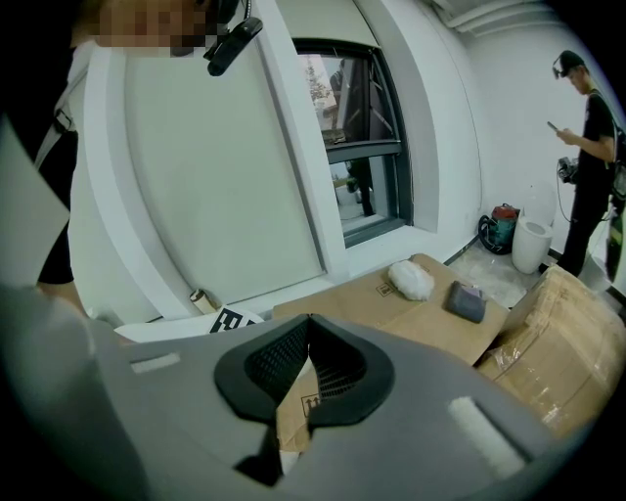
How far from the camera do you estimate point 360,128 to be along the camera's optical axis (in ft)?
3.423

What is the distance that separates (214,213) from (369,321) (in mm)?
804

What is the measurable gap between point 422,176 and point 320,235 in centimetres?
88.0

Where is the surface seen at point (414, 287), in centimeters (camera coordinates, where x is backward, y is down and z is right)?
(-42.3, 13.6, 33.7)

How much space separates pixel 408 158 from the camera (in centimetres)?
87.6

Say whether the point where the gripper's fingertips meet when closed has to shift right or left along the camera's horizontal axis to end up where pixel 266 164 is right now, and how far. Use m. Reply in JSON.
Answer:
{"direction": "left", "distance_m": 0.211}

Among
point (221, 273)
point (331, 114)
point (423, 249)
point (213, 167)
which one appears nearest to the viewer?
point (213, 167)

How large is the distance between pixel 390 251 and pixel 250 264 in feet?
2.833

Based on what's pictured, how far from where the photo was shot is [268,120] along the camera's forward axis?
56.3cm

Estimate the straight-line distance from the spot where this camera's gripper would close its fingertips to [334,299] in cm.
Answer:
47.4

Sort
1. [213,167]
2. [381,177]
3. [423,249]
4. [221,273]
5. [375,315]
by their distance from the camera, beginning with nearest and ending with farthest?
[375,315]
[213,167]
[221,273]
[423,249]
[381,177]

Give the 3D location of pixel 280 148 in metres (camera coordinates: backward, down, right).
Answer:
(-0.628, -0.471, -0.153)

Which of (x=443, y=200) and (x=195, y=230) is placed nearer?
(x=195, y=230)

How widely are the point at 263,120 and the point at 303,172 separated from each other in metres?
0.351

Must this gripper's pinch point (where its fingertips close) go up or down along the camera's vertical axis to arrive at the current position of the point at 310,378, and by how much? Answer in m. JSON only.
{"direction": "down", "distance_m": 0.300}

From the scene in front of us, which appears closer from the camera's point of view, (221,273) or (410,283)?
(410,283)

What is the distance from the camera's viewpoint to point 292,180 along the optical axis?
0.702 m

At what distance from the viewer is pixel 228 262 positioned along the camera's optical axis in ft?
2.444

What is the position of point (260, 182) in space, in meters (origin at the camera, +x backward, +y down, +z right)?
(-0.662, -0.308, -0.249)

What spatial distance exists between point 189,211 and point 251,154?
1.373 ft

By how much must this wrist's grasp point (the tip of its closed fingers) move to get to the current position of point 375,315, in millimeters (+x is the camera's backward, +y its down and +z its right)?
(-330, 174, 213)

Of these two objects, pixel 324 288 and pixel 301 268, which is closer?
pixel 324 288

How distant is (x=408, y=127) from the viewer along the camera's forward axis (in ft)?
2.474

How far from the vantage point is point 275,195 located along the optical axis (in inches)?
27.73

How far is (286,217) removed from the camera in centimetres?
75.9

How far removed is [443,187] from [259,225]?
3.953ft

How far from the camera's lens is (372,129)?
1.001 m
